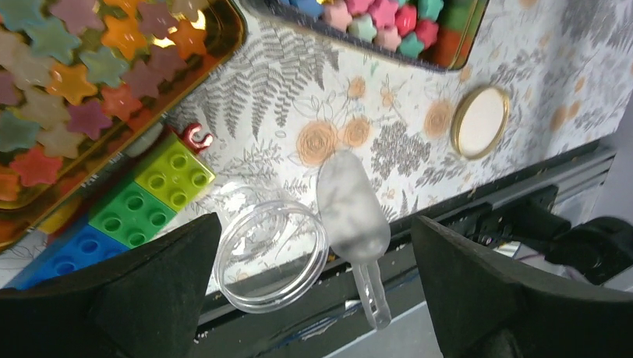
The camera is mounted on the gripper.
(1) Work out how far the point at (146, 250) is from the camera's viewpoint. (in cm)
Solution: 9.8 centimeters
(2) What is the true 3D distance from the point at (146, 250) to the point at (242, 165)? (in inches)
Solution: 6.5 inches
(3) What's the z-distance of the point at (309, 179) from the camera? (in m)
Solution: 0.296 meters
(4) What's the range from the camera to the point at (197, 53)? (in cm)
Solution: 20.5 centimeters
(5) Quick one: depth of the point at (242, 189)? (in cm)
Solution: 26.6 centimeters
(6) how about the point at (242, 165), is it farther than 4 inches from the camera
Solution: Yes
